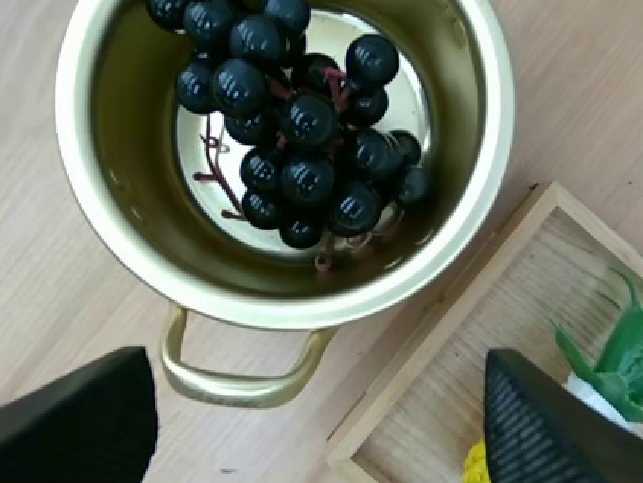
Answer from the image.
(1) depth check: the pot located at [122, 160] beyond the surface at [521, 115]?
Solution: no
